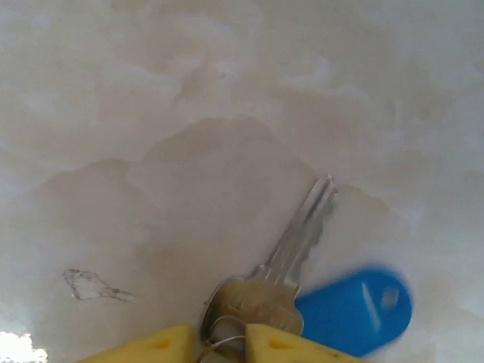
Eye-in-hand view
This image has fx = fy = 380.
The approach-axis offset between the TCP and the silver key near [295, 245] is 1.4 cm.
The distance from the camera to the blue plastic tag near [357, 310] is 10.3 cm.
Depth aside, aligning with the silver key near [295, 245] needs a move of 1.9 cm right and 1.9 cm up.
